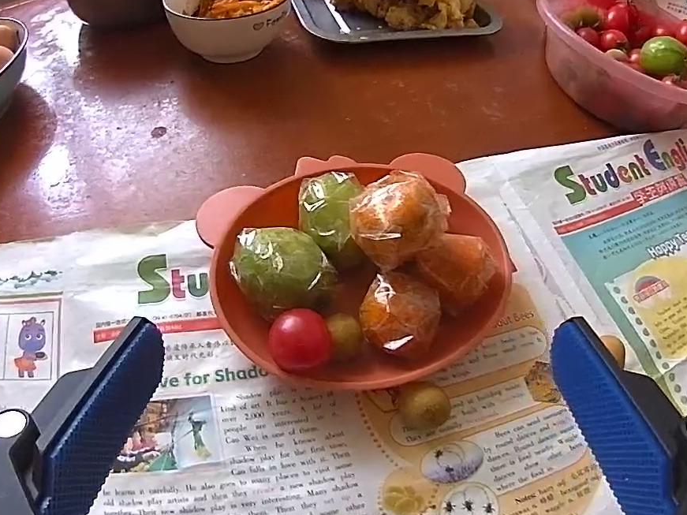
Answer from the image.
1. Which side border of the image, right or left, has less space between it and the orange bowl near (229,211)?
left
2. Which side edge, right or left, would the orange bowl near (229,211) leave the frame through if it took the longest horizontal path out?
right
